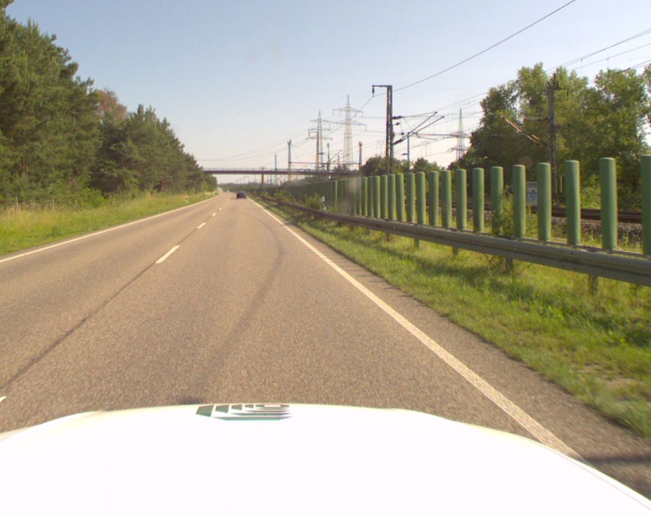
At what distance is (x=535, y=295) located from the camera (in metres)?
8.24

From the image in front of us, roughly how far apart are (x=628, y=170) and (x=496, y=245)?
185ft

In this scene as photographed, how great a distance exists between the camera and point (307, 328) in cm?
650

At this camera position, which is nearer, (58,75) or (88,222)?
(88,222)

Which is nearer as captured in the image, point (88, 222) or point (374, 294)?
point (374, 294)

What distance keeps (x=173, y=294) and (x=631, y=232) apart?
65.0ft

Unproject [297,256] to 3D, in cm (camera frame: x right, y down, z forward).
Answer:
(-73, -5, 1337)

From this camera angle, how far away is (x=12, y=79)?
71.4ft

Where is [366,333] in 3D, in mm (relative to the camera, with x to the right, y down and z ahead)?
(374, 769, 6384)

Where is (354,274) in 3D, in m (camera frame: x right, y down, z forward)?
(0.45, 0.26, 10.66)

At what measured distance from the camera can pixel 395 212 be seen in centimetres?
1572

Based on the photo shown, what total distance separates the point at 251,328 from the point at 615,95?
63331 millimetres

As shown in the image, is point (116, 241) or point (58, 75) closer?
point (116, 241)

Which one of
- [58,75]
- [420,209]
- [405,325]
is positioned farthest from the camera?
[58,75]

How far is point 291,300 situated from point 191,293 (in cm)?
156

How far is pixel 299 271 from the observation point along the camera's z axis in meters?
10.9

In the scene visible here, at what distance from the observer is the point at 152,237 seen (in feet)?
61.0

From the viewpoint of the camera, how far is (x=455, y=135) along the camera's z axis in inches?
1934

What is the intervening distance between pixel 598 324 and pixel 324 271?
5.13 m

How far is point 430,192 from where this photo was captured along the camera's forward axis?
13349 mm

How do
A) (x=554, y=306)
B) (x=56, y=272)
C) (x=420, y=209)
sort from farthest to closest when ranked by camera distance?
(x=420, y=209) → (x=56, y=272) → (x=554, y=306)

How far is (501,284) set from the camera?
9.16m

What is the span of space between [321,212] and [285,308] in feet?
54.6
